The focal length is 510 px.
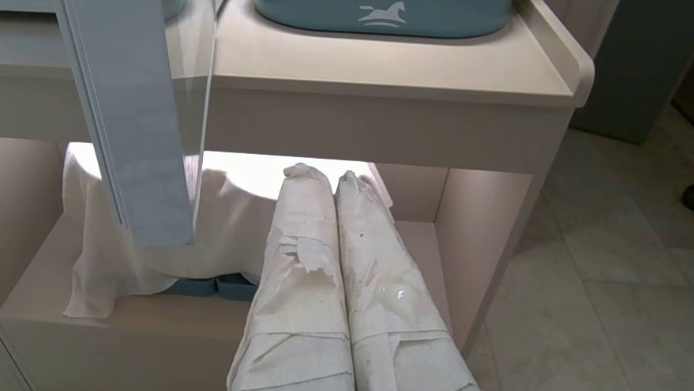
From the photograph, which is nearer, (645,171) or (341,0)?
(341,0)

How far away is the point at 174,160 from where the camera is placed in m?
0.271

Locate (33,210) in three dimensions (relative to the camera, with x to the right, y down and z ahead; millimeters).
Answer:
(-611, 28, 932)

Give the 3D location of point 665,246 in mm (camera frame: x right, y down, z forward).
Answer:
(987, 164, 1706)

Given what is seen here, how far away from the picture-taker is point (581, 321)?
58.11 inches

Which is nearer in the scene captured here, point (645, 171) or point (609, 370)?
point (609, 370)

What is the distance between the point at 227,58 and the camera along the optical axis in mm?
562

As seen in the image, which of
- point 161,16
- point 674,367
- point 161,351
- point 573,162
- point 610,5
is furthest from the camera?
point 573,162

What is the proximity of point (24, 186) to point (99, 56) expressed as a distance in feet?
2.736

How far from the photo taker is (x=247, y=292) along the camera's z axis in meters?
0.895

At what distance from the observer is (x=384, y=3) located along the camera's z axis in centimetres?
61.9

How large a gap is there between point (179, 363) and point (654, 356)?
1.243 m

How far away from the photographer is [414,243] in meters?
1.082

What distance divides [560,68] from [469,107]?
121mm

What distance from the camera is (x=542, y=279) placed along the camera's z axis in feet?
5.115

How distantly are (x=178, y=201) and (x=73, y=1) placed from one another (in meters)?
0.117

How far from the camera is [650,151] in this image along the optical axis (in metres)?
2.041

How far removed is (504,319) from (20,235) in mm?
1204

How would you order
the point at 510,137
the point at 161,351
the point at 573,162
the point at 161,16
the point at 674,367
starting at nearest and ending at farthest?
the point at 161,16, the point at 510,137, the point at 161,351, the point at 674,367, the point at 573,162

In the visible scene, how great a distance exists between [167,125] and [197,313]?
691mm

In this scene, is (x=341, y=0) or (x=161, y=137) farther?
(x=341, y=0)

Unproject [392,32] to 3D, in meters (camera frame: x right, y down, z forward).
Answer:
(0.053, -0.196, 0.642)

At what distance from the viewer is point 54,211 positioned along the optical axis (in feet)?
3.292
